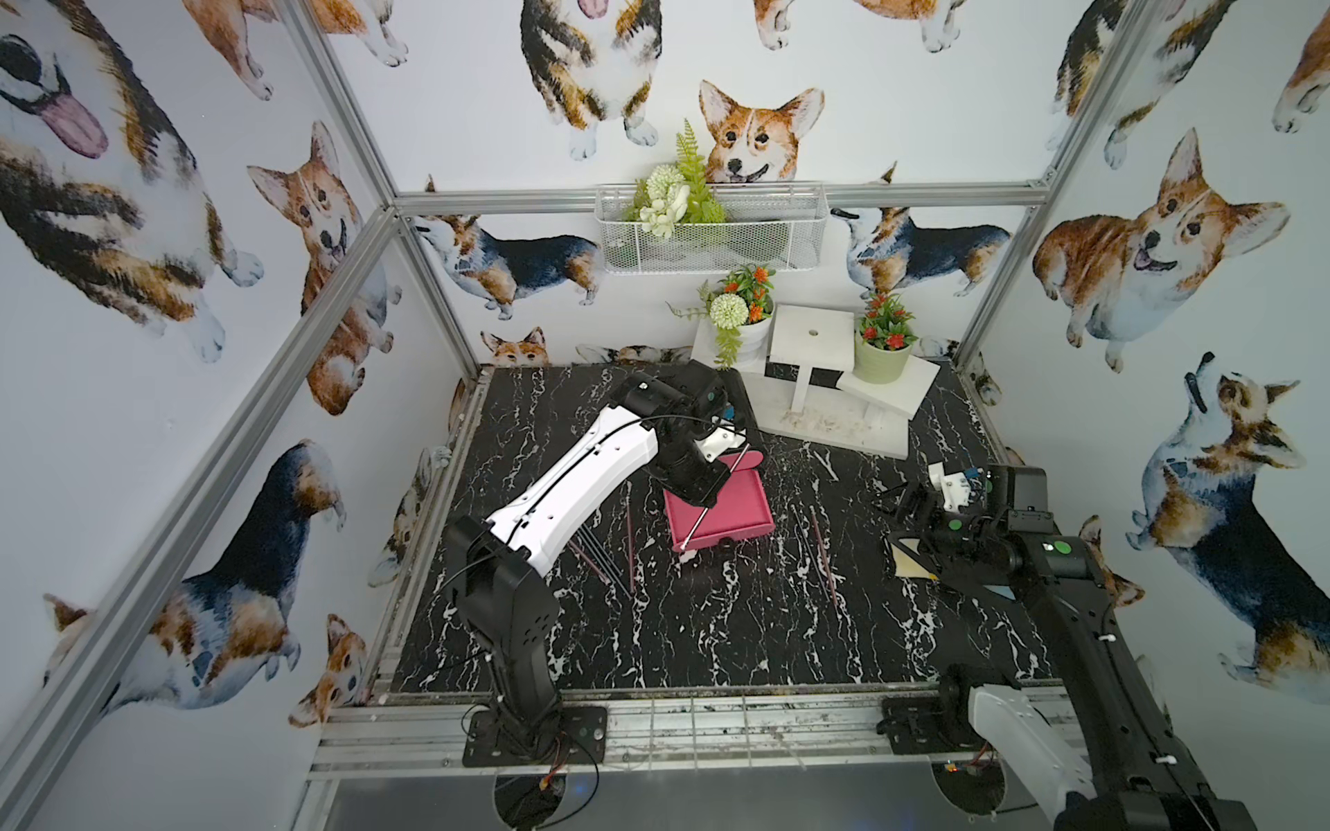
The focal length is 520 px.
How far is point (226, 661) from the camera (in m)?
0.604
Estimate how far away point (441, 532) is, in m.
0.971
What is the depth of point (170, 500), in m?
0.536
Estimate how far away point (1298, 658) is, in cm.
58.1
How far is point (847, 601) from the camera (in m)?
0.879
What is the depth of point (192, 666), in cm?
56.0
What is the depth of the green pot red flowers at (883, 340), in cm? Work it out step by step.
Physical span: about 9.6 cm
Endpoints: (856, 332), (910, 348)
Span in the image = sqrt((910 - 856)^2 + (348 - 332)^2) = 56 px
Depth = focal length * physical span / span in the image = 520 * 9.6 / 56 = 89.1 cm
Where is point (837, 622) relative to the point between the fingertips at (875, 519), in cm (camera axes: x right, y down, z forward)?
-3.4, 19.0, 8.8
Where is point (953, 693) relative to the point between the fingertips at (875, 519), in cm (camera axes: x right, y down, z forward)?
7.0, 20.8, -9.3
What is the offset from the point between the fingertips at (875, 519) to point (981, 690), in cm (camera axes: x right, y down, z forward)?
8.7, 18.4, -12.9
